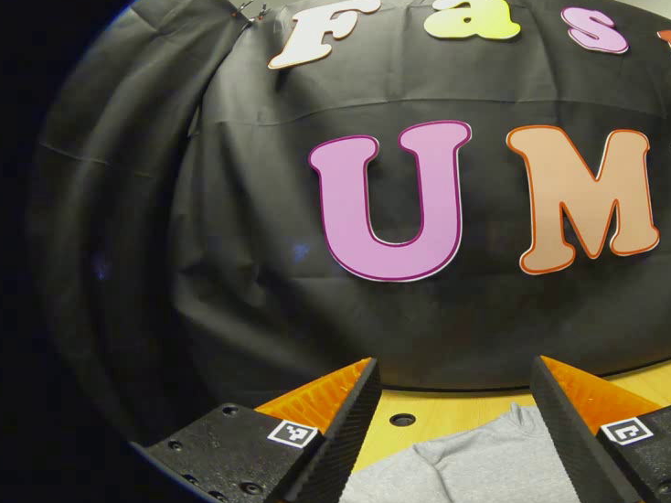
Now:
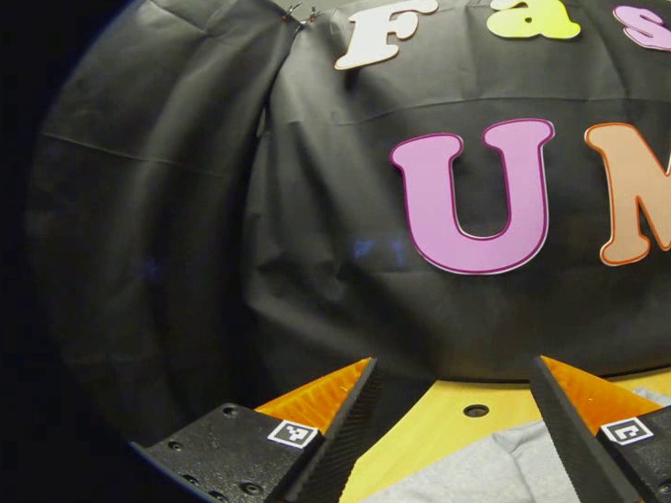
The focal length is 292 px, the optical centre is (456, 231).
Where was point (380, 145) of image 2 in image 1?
[301, 147]
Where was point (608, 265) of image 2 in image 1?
[529, 274]
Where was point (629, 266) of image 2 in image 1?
[552, 275]
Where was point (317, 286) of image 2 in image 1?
[238, 292]
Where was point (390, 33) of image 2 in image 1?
[327, 32]
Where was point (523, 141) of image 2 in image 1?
[438, 144]
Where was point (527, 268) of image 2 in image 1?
[443, 275]
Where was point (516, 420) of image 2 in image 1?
[443, 429]
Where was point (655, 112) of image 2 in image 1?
[589, 114]
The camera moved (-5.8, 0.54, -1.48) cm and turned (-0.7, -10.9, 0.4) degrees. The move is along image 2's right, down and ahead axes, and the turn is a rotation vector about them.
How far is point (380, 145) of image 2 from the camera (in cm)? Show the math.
Match in image 1: (301, 147)
Lens distortion: too large to triangulate
Estimated depth ≈ 59.3 cm
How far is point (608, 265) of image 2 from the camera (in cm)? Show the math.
Match in image 1: (529, 274)
Lens distortion: too large to triangulate
Estimated depth ≈ 50.2 cm
